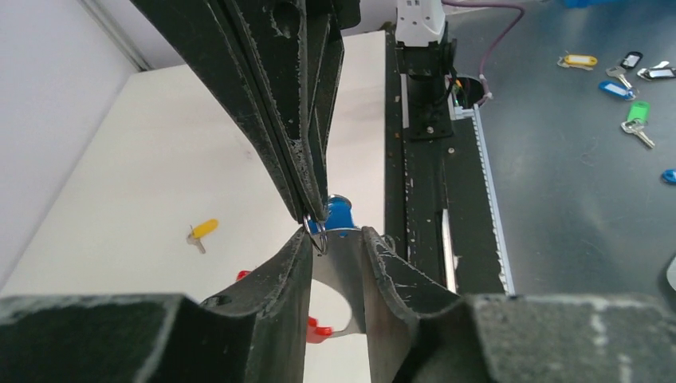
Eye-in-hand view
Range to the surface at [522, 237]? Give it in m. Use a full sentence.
The estimated depth of the surface at [522, 237] from the camera is 0.454 m.
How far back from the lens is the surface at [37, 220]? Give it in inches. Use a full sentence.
From the lens, the surface at [37, 220] is about 27.4 in away.
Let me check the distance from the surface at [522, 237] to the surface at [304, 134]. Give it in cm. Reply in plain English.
Straight-line distance, the surface at [522, 237] to the surface at [304, 134]: 43.2 cm.
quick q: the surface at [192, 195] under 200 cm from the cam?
Yes.
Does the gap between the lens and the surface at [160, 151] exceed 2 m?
No.
